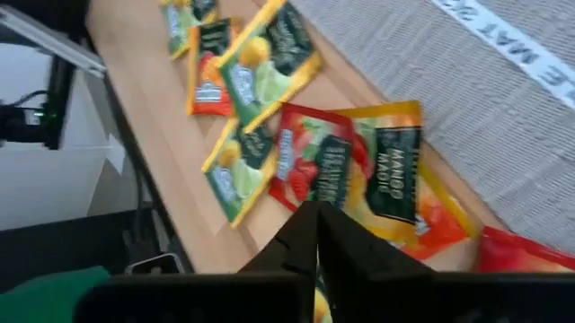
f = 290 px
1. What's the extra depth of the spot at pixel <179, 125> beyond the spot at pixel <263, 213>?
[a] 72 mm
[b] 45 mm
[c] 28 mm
a
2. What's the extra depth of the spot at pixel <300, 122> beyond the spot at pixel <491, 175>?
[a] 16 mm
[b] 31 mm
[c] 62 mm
c
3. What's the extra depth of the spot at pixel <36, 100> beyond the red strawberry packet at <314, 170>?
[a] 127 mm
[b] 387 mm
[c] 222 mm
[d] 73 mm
b
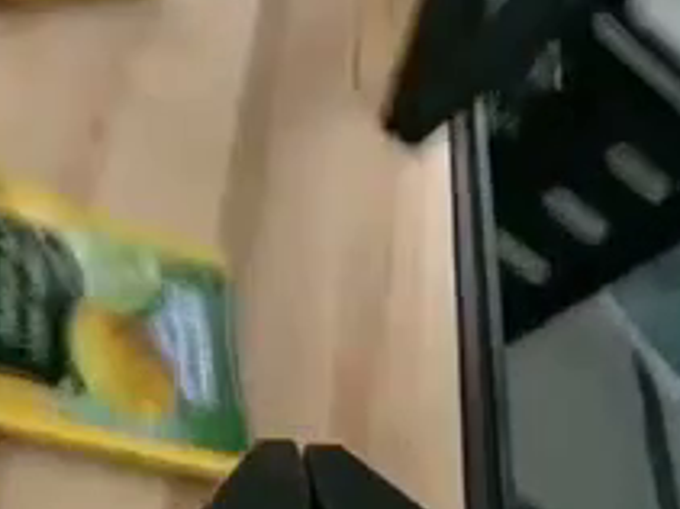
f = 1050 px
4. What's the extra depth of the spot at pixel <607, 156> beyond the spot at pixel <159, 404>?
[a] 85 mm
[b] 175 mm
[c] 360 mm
c
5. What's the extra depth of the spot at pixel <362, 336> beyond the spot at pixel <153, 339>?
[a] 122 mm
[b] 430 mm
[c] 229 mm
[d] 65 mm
d
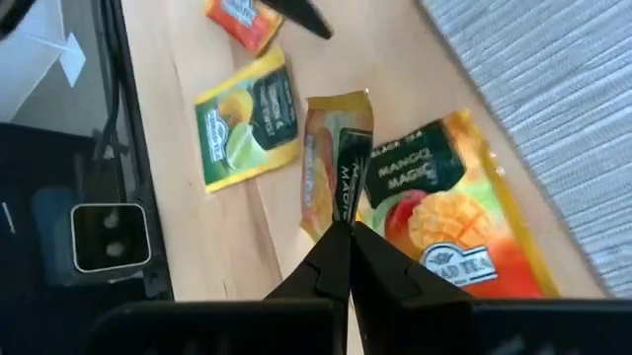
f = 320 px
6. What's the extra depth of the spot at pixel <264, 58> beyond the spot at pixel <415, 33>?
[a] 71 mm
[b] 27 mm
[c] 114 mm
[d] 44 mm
d
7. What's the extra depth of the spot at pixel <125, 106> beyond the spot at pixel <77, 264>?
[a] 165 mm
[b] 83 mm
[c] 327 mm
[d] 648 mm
b
